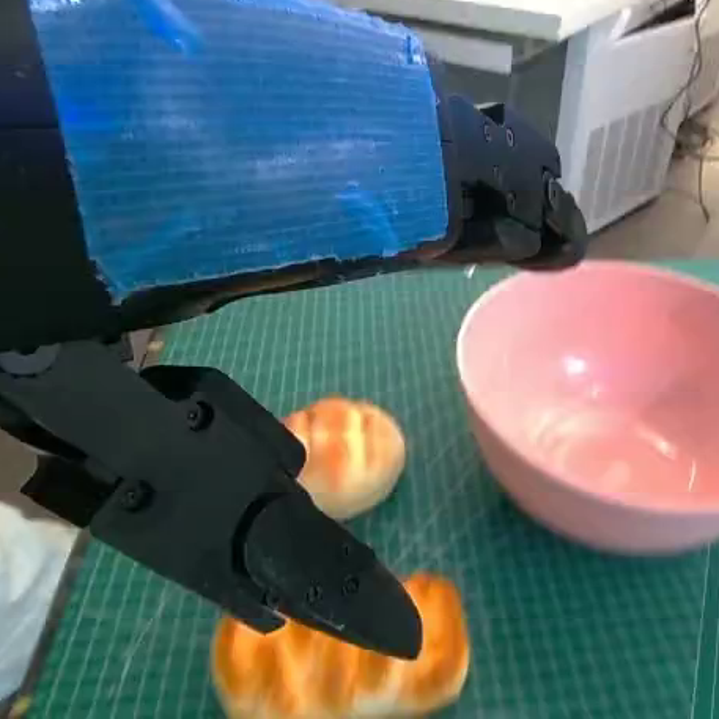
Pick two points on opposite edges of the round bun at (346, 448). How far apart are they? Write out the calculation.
Physical span ≈ 6.9 cm
Edge pixels: (324, 399), (374, 506)
Apparent span = √((374 − 324)² + (506 − 399)²) = 118 px
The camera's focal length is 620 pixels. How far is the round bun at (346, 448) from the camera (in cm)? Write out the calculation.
Distance = focal length × physical span ÷ apparent span = 620 × 6.9 ÷ 118 = 36.3 cm
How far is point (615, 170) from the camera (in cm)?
179.9
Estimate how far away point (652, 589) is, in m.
0.33
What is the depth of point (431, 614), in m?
0.28
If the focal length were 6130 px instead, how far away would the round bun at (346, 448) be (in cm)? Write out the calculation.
Distance = focal length × physical span ÷ apparent span = 6130 × 6.9 ÷ 118 = 358.4 cm
